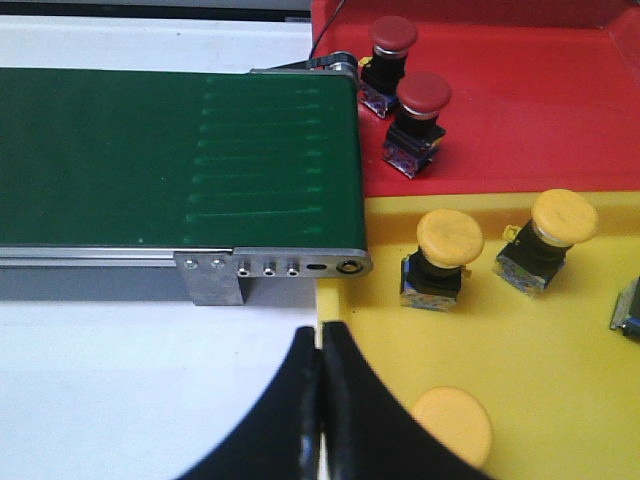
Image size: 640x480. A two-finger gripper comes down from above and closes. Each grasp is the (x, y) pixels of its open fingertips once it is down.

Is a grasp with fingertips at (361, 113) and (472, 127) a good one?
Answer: Yes

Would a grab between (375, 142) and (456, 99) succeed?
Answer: Yes

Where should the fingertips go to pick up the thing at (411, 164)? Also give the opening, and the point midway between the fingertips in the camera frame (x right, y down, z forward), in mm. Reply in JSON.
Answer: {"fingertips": [[377, 112], [456, 129]], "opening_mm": 60, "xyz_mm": [75, -81, 371]}

